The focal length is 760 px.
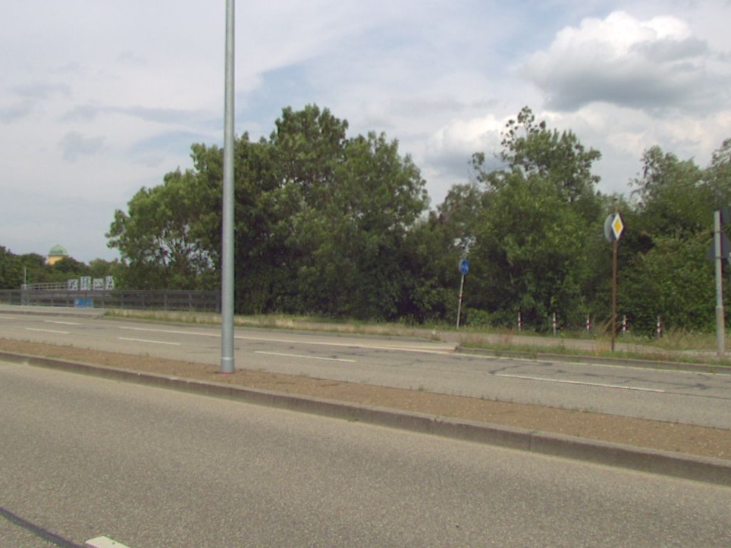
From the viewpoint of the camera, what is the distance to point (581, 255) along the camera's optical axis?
30.5 metres

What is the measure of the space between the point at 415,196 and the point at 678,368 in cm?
1910

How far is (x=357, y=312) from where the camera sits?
37275 mm

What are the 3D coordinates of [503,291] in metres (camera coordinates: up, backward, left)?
(-0.71, -32.07, -5.85)

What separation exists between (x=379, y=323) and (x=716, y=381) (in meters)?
21.3

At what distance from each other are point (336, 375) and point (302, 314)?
80.8 ft

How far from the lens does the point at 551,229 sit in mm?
31581

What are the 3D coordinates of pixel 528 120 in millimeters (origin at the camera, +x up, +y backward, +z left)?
(9554, -48663, -10491)

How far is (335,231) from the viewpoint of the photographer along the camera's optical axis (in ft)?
113

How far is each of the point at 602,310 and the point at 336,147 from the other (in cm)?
1525

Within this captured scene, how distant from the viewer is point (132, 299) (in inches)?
1775

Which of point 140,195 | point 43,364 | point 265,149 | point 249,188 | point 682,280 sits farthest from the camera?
point 140,195

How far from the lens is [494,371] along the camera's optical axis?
43.3 ft

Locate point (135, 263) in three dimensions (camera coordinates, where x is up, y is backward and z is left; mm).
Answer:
(575, -41365, 12655)

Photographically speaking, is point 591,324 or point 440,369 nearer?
point 440,369

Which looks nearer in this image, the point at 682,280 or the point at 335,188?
the point at 682,280

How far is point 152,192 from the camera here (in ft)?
144

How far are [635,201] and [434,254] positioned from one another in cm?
1087

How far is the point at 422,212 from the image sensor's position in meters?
31.5

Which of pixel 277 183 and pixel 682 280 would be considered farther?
pixel 277 183

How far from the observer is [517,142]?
149 feet

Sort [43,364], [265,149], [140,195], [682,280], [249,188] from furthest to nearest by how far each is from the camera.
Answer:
[140,195], [265,149], [249,188], [682,280], [43,364]

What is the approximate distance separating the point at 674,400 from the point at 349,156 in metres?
25.7
